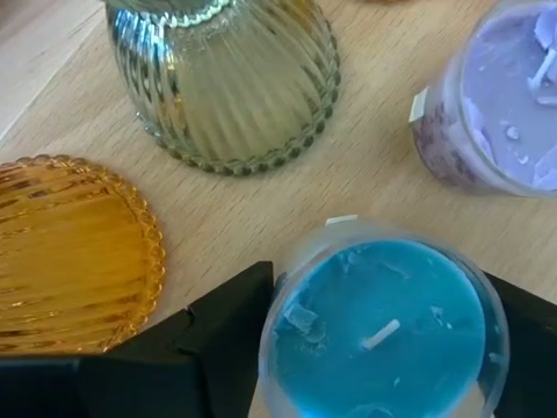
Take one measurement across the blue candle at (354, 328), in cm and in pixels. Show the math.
True size ≈ 4.7 cm
Edge pixels: (274, 328), (484, 328)
Size in pixels = 484 - 274 = 210 px
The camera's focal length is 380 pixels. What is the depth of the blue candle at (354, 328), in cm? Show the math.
Depth = focal length * true size / size in pixels = 380 * 4.7 / 210 = 8.5 cm
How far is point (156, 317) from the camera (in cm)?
13.6
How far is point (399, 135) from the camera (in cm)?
14.2
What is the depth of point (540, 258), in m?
0.14
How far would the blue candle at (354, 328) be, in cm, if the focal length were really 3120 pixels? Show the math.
Depth = focal length * true size / size in pixels = 3120 * 4.7 / 210 = 69.8 cm
